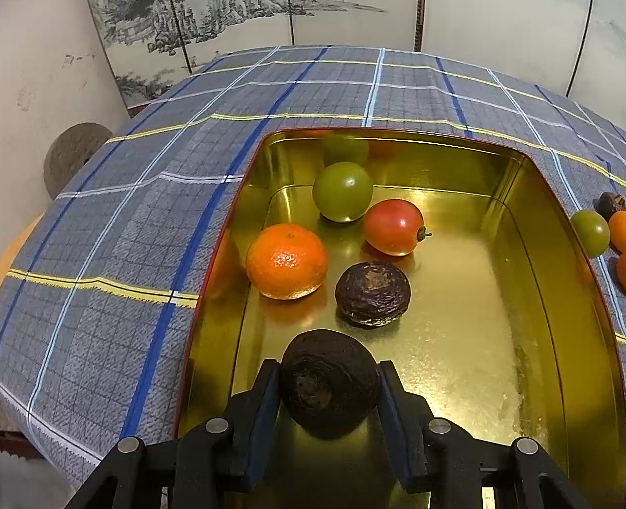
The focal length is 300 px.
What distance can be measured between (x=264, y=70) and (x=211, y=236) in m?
0.355

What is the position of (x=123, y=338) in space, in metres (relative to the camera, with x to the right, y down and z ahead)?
(-0.116, 0.047, 0.153)

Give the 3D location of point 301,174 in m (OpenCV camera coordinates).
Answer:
(-0.008, -0.054, 0.201)

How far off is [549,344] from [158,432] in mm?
218

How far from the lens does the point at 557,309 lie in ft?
0.421

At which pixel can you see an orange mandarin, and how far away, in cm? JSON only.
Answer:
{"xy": [287, 261], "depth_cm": 13.8}

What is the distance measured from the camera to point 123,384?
135 mm

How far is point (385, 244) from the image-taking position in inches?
6.31

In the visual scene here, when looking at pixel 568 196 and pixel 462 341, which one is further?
pixel 568 196

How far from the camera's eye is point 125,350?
148 millimetres

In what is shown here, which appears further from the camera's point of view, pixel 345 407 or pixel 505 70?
pixel 505 70

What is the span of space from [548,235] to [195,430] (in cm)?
19.9

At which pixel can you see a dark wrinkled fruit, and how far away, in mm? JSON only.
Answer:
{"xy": [328, 385], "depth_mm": 98}

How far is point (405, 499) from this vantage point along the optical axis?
0.306 ft

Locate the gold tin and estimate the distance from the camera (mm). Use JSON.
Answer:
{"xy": [567, 271], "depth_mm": 123}

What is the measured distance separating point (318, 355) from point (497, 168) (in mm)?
174

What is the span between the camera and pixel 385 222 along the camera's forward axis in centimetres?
15.7

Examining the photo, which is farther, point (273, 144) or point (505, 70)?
point (505, 70)

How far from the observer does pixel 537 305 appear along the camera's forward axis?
144mm

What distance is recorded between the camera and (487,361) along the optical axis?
5.06 inches
